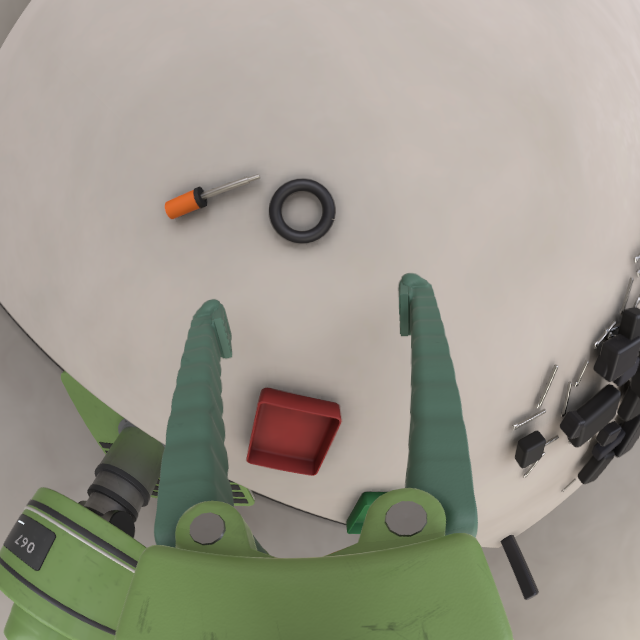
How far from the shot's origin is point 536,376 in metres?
0.382

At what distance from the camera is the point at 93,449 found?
1037 millimetres

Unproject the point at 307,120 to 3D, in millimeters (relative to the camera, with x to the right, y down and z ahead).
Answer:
(-13, -209, 248)

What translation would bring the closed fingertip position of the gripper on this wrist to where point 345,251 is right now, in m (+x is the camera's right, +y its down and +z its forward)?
(0.034, -0.065, 0.070)

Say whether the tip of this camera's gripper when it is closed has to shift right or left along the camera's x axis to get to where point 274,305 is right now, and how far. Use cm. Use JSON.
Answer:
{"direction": "left", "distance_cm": 4.6}

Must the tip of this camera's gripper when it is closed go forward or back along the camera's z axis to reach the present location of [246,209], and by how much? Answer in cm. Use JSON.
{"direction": "forward", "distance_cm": 5.0}

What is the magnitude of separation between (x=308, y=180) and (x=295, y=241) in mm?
65

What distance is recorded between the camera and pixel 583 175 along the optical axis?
0.256 m

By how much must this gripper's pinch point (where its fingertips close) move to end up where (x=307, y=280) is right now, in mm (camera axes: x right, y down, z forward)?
(-8, -34, 82)

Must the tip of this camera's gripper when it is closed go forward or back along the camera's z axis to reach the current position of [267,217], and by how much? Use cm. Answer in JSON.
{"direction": "forward", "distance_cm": 5.4}

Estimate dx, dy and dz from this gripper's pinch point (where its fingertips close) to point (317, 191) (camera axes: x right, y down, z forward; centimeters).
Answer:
(0.4, -11.9, 3.3)

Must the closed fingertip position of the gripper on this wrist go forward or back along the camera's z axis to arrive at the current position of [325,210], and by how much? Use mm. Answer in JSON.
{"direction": "forward", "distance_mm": 41}

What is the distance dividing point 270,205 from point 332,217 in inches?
2.55

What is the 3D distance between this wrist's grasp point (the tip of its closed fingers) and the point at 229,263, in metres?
0.131

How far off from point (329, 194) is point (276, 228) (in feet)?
0.211

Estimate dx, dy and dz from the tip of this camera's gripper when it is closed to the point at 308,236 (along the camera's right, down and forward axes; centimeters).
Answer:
(-0.5, -7.6, 5.0)

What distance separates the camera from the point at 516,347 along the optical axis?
358 mm

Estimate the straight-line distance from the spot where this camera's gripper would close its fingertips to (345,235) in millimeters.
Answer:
109

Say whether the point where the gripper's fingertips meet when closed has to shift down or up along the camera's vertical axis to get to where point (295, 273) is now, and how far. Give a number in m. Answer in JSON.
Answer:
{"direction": "up", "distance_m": 0.042}

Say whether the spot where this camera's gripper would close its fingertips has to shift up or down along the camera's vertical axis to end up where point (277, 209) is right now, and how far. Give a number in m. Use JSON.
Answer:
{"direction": "up", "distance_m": 0.102}
